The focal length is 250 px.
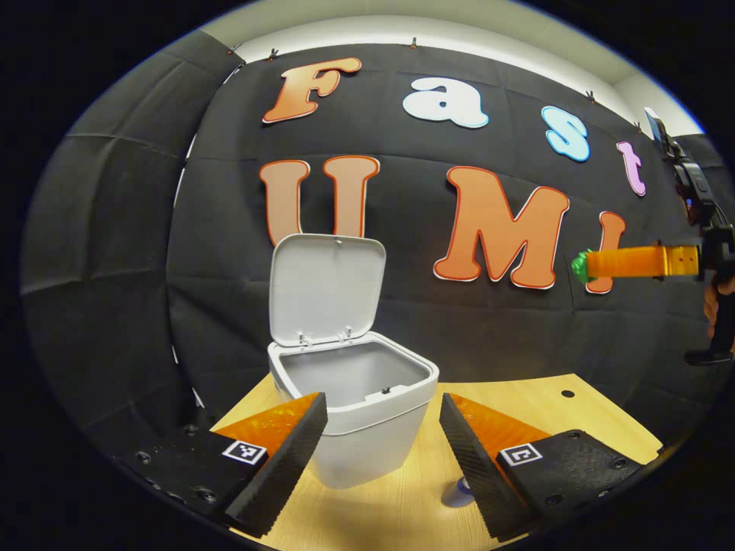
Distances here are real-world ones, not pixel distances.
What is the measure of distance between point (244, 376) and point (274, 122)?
930 millimetres

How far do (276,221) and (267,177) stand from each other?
0.14 meters

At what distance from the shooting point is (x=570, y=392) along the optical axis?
536 millimetres

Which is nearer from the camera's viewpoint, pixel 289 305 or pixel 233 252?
pixel 289 305

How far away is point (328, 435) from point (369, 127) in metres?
0.71

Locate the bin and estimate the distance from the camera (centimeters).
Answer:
(361, 414), 24.1 centimeters

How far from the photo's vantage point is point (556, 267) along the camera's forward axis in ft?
1.76

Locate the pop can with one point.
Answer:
(458, 492)

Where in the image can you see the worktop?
(583, 421)

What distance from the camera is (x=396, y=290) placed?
609mm

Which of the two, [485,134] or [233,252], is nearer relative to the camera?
[485,134]

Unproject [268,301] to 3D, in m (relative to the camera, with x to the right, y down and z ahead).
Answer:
(-0.280, 0.082, 0.649)

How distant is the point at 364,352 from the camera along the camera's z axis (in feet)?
1.54

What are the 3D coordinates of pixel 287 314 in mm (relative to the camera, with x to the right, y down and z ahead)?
(-128, 70, 371)

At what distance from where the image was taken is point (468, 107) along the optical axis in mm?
474

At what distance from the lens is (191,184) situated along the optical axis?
54.8 centimetres

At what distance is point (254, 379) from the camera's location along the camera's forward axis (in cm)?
72.9

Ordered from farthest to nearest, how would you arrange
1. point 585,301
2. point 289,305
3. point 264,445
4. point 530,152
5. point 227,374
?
1. point 227,374
2. point 585,301
3. point 530,152
4. point 289,305
5. point 264,445

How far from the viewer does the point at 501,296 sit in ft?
1.92

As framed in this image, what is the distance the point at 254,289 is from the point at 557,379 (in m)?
1.10
